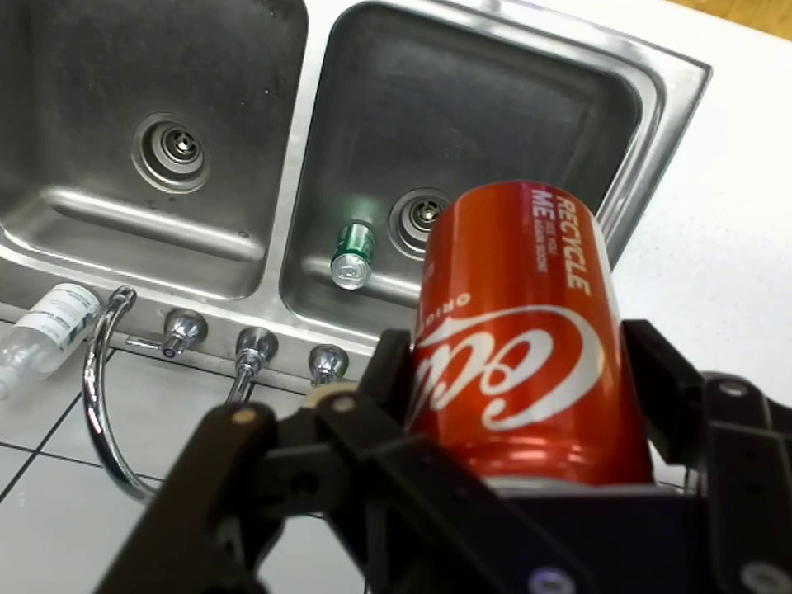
1. Before the grasp: does the can seen at (516, 331) fit within a 4 cm grip aperture? Reply YES or NO.
NO
2. What's the camera depth reading for the can seen at (516, 331), in cm? Just the number.
13.7
